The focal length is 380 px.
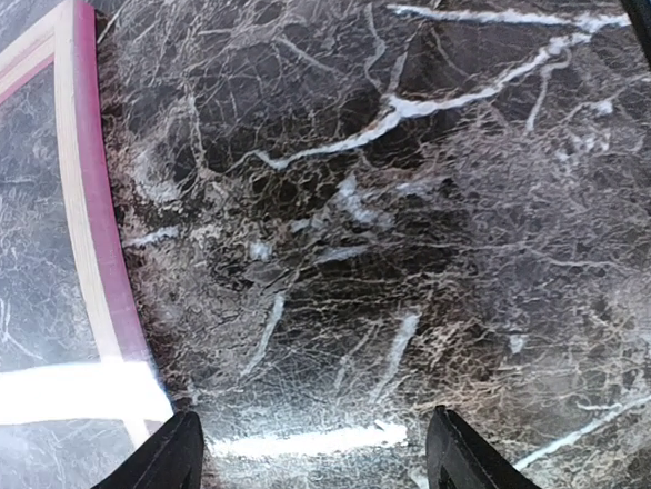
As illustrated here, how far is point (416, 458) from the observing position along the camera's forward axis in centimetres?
14.6

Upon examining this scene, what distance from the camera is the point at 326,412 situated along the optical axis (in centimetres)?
15.2

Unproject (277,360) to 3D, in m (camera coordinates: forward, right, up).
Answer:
(0.154, -0.020, -0.049)

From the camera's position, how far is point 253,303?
154 mm

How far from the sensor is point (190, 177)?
0.156 meters

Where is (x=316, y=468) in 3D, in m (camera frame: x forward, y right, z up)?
(0.154, -0.004, -0.103)

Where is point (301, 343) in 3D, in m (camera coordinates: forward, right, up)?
(0.152, -0.010, -0.041)

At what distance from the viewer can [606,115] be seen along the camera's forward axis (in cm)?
12.5

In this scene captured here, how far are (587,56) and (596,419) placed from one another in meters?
0.161

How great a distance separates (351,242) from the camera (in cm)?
14.6

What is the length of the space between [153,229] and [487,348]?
15.2 cm

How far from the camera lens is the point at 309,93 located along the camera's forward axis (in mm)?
146

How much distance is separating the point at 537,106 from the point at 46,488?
0.389 metres

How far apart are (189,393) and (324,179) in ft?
0.381

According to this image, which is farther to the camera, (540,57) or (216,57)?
(216,57)

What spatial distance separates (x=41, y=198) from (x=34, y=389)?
125 millimetres

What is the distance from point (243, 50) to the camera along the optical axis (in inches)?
5.87

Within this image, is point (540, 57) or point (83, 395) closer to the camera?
point (540, 57)

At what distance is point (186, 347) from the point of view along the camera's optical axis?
0.161 metres

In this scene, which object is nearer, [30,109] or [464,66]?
[464,66]

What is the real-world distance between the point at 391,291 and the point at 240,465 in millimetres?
112
